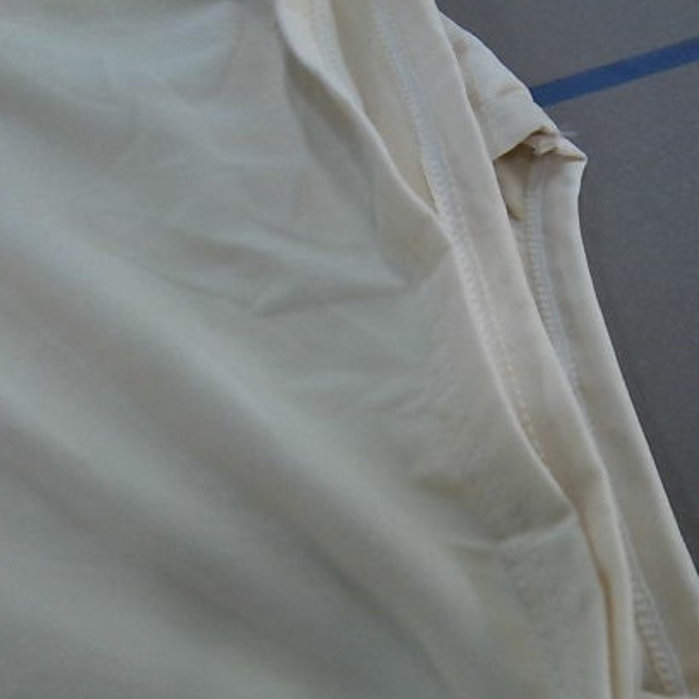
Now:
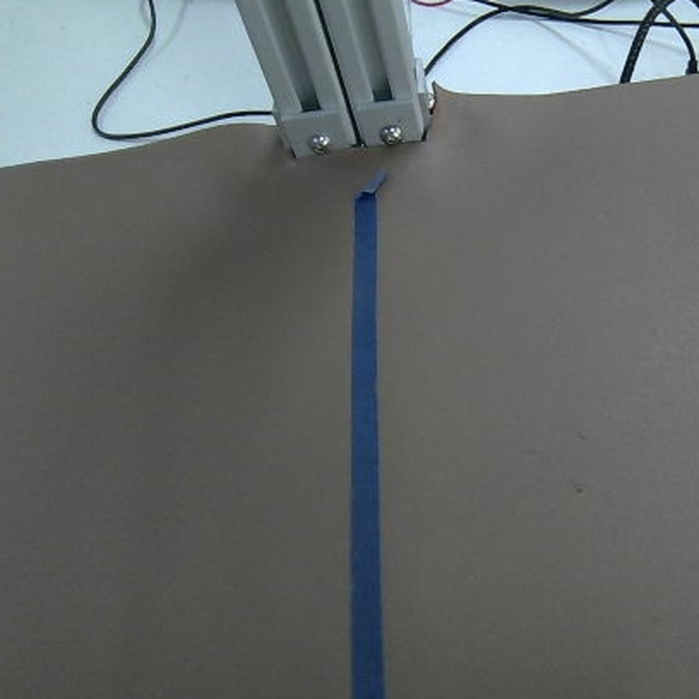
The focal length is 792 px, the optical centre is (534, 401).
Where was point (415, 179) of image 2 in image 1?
out of view
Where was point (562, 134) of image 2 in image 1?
out of view
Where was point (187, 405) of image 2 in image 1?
out of view
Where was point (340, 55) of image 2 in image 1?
out of view
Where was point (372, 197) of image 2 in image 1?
out of view
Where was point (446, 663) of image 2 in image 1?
out of view
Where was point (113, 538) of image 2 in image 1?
out of view
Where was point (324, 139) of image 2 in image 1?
out of view
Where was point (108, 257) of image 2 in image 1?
out of view
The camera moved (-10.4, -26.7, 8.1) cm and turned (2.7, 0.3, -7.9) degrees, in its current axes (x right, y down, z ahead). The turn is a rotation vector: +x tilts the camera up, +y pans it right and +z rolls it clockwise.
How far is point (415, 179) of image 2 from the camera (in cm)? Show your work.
Same point in image 1: out of view, so can't triangulate
Estimated depth ≈ 36.0 cm
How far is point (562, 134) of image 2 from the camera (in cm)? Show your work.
Same point in image 1: out of view, so can't triangulate
Estimated depth ≈ 36.7 cm
